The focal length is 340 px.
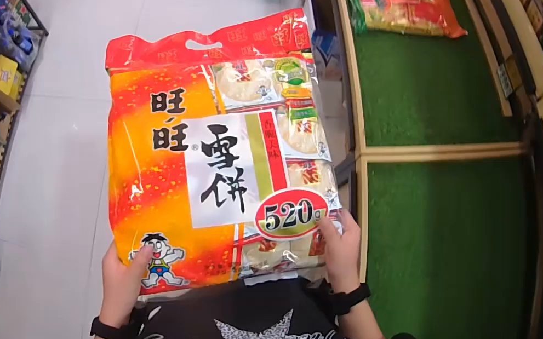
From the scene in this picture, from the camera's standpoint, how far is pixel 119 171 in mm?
420

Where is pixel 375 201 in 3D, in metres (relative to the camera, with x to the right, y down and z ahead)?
(0.280, 0.095, 0.878)

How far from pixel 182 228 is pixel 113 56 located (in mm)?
309

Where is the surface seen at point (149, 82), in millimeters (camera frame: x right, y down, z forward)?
(-177, -126, 453)

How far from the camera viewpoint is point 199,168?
1.407ft

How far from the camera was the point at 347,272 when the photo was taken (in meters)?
0.458

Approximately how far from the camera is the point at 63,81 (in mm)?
1437

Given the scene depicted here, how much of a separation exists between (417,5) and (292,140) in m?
0.888

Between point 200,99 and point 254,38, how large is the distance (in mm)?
162

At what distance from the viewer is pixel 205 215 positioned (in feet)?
1.361

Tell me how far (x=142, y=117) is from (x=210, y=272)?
23.0cm

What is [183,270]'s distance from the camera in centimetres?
41.6

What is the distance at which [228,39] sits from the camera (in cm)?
53.2

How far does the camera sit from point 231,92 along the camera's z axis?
0.473 metres

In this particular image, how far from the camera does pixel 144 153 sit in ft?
1.373

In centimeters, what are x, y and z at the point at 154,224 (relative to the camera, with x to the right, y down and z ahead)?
(-14.3, 7.3, 40.4)

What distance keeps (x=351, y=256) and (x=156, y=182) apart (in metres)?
0.284

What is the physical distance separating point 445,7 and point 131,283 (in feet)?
4.115
